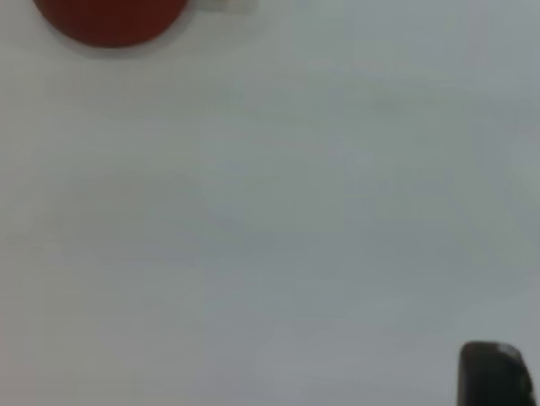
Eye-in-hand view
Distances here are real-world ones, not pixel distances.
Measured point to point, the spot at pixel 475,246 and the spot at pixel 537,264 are 1.3 in apart.
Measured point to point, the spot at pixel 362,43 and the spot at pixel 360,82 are 1.1 in apart.
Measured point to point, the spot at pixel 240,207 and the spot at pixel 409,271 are 3.6 in apart.
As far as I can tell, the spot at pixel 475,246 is 18.7 in from the camera.
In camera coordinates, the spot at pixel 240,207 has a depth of 19.2 in.
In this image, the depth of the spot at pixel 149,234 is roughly 19.0 in.
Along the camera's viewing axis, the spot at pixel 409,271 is 18.5 in out.
